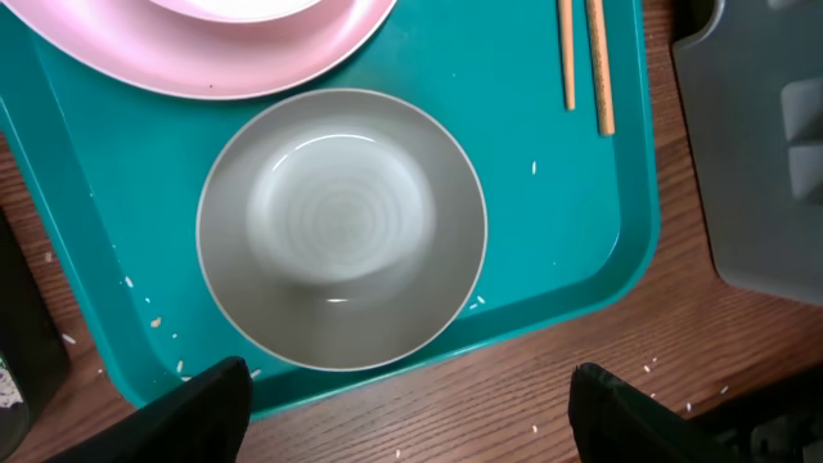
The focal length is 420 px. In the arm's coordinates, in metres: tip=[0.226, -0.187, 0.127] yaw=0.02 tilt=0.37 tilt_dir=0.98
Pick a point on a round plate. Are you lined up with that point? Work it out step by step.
Round plate: pixel (341, 212)
Where the gripper would land: (357, 257)
Error right in the picture ~ -0.008 m
Error up in the picture ~ 0.024 m
Picture right, in the arm's axes = (cos(yaw), sin(yaw)) = (cos(0.02), sin(0.02)) = (1.000, 0.020)
Picture up, in the arm's axes = (-sin(yaw), cos(yaw)) = (-0.020, 1.000)
Move = error right * picture right + error up * picture up = -0.008 * (1.000, 0.020) + 0.024 * (-0.020, 1.000) = (-0.008, 0.024) m
Target = tip + move = (0.226, -0.187) + (-0.008, 0.024) = (0.218, -0.163) m
Distance to move = sqrt((-0.008)**2 + 0.024**2) = 0.025 m
Lined up (within 0.02 m)? 0.025 >= 0.02, so no
